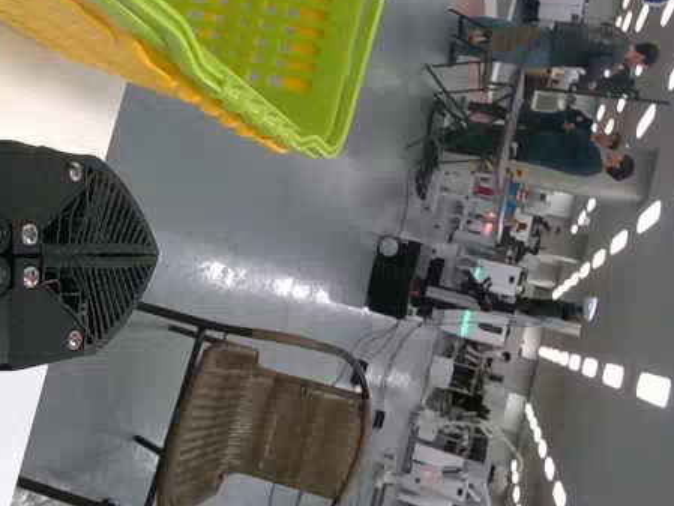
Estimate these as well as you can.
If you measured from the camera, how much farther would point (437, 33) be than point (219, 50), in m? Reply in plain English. 4.31 m, approximately.
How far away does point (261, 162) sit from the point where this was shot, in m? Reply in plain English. 2.37 m, roughly.
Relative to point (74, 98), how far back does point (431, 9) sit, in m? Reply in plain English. About 3.95 m.
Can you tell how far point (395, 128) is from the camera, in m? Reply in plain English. It's about 4.17 m away.
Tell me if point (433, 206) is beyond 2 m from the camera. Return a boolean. True
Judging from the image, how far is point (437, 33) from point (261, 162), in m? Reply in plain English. Around 2.95 m.
